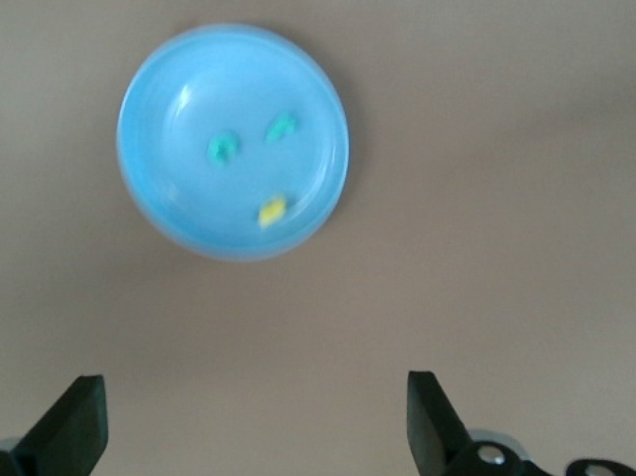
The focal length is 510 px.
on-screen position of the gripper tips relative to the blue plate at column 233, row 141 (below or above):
Below.
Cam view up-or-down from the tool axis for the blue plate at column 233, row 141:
Up.
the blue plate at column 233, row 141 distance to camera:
44.6 cm.
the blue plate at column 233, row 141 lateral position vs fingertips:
4.1 cm left.
